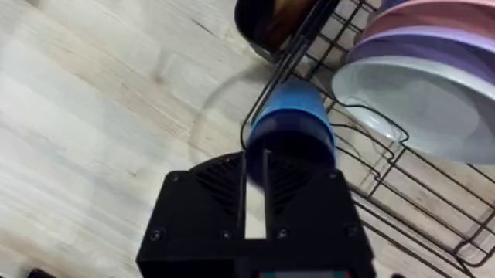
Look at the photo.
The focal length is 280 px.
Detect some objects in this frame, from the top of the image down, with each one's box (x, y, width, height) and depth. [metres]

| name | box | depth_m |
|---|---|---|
| black wire dish rack | [241, 0, 254, 277] | 0.387 |
| purple bowl | [347, 26, 148, 59] | 0.192 |
| white bowl | [332, 56, 163, 108] | 0.267 |

